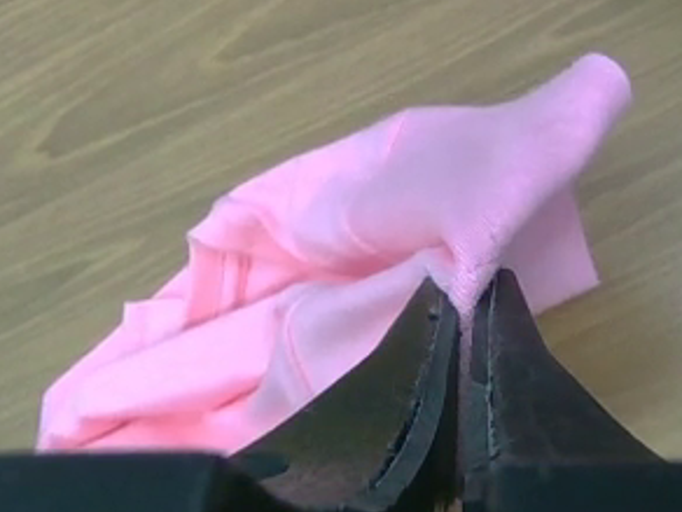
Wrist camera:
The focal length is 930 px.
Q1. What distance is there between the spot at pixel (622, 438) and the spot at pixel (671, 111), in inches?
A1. 12.7 inches

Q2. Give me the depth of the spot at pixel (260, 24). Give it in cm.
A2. 46.6 centimetres

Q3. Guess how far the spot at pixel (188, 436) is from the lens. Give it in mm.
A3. 349 millimetres

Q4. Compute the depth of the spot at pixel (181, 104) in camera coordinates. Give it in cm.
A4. 47.6 centimetres

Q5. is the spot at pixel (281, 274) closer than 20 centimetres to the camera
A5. no

